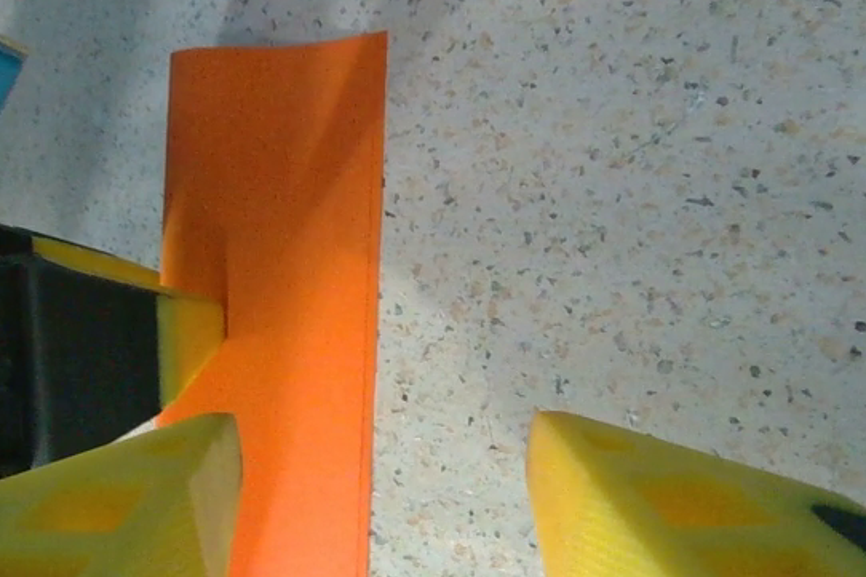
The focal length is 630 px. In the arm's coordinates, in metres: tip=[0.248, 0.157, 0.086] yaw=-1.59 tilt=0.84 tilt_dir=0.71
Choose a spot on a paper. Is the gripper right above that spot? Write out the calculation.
Paper: at (283, 191)
Spot straight below the gripper: (570, 382)
Offset right in the image ~ -0.096 m
Offset up in the image ~ 0.058 m
Image right, in the arm's axes = (cos(yaw), sin(yaw)) = (cos(-1.59), sin(-1.59)) = (-0.019, -1.000)
Image up, in the arm's axes = (-sin(yaw), cos(yaw)) = (1.000, -0.019)
Move = offset right * image right + offset up * image up = -0.096 * (-0.019, -1.000) + 0.058 * (1.000, -0.019) = (0.060, 0.095) m
New position = tip + move = (0.248, 0.157) + (0.060, 0.095) = (0.308, 0.252) m
Distance to move = sqrt(0.060**2 + 0.095**2) = 0.112 m
Lined up (within 0.02 m)? 0.112 >= 0.02, so no
